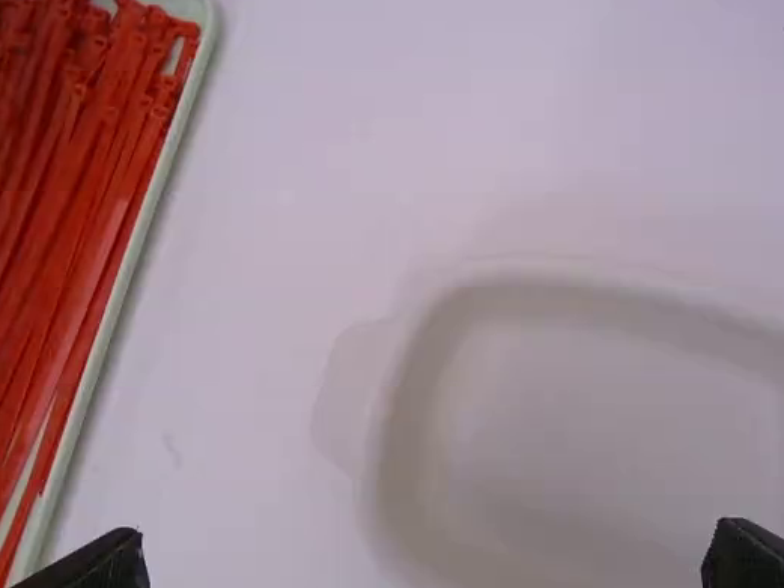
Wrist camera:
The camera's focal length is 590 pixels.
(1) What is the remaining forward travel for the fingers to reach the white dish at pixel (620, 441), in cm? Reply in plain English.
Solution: About 14.2 cm.
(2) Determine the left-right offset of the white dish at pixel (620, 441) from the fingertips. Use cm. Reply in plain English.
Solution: About 8.3 cm to the right, I think.
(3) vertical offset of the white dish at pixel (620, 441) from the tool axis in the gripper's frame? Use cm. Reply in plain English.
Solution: Go 7.8 cm down.
